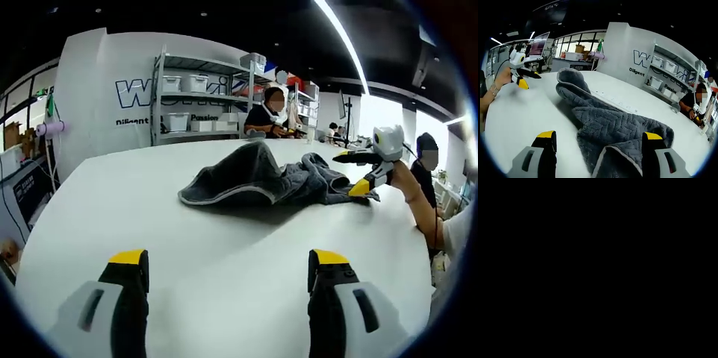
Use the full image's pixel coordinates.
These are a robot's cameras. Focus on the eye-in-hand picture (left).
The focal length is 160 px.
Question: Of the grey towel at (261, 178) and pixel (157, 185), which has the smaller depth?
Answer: grey towel at (261, 178)

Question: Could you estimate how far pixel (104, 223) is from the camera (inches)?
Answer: 7.5

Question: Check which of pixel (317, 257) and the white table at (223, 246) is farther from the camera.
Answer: white table at (223, 246)

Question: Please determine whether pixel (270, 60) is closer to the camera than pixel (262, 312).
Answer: no

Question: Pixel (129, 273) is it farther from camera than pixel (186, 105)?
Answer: no

